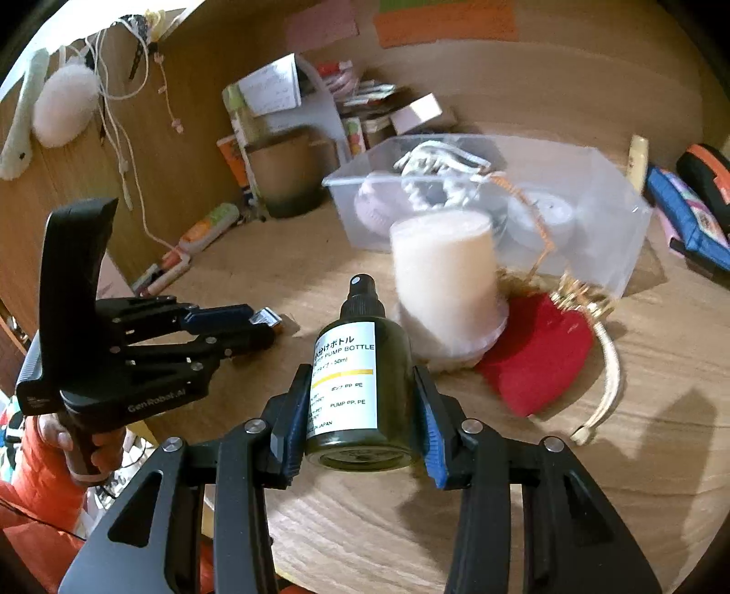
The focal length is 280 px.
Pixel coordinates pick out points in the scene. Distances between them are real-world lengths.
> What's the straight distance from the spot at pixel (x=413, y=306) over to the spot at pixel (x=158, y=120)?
approx. 45.3 centimetres
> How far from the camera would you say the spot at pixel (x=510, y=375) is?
approx. 12.6 centimetres
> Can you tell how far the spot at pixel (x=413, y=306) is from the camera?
approx. 13.9 centimetres
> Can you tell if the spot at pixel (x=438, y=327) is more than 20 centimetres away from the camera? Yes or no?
no
